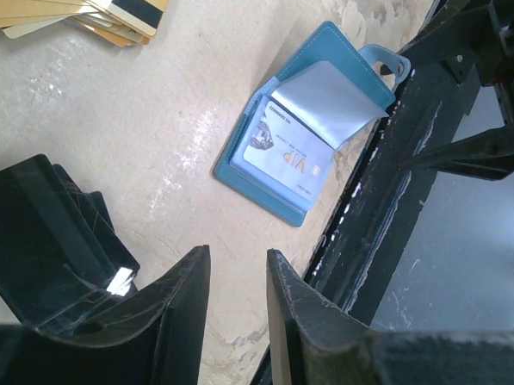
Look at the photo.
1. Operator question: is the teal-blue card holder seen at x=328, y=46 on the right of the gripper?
Yes.
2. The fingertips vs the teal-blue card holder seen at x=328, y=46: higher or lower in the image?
In the image, the fingertips appear lower than the teal-blue card holder seen at x=328, y=46.
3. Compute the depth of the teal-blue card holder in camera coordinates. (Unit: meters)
The depth is 0.289 m.
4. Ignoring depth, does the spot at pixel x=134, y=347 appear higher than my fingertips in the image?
No.
